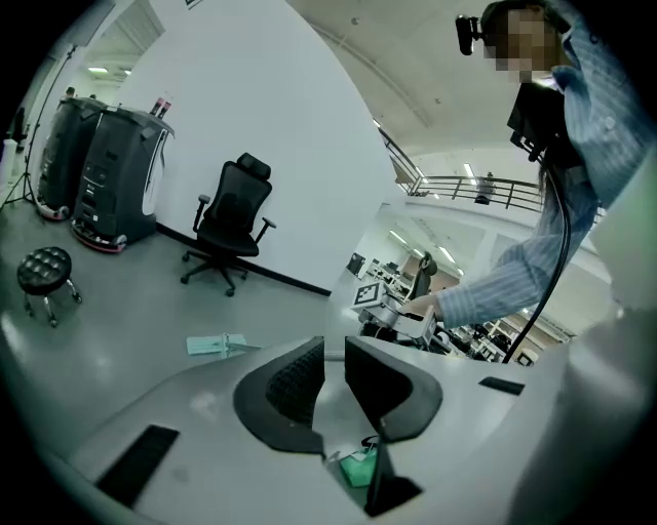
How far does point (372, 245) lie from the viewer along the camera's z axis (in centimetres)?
557.9

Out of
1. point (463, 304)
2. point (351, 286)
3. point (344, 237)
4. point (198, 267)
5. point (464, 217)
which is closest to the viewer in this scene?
point (463, 304)

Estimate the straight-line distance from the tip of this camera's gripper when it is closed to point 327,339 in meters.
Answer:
1.551

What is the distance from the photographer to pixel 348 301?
2.758m

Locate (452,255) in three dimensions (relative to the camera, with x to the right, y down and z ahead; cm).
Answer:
(432.3, -22.0, 470.8)

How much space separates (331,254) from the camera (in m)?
2.164

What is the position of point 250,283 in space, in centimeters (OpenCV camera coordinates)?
(-87.3, 23.7, 158.0)

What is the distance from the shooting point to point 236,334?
0.921m

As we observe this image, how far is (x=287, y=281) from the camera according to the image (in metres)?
2.060

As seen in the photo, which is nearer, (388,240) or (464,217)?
(464,217)

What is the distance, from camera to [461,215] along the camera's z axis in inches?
101.17

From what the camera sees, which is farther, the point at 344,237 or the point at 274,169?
the point at 344,237

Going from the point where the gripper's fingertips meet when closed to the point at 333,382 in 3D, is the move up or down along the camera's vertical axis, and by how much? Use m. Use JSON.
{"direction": "down", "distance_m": 0.853}

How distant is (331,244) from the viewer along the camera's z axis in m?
2.098

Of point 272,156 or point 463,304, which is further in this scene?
point 272,156

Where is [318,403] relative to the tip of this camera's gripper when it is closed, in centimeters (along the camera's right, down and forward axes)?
(-8.4, 84.2, 66.5)

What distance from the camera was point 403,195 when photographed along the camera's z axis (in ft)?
13.454

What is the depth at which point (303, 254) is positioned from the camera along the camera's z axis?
199.7 cm

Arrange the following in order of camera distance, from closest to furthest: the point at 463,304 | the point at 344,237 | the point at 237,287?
the point at 463,304, the point at 237,287, the point at 344,237

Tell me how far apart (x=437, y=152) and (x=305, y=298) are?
6.102 metres

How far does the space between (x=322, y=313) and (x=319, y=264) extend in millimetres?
673

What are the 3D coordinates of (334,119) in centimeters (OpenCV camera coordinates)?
(3.8, -165.7, 142.1)

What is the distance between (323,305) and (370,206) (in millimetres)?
1535

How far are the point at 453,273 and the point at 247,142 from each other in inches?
272.17

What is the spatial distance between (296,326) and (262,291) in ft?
1.765

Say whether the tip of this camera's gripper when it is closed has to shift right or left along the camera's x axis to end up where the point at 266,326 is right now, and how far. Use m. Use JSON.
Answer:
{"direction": "left", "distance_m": 0.541}

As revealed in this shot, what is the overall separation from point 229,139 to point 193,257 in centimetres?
125.4
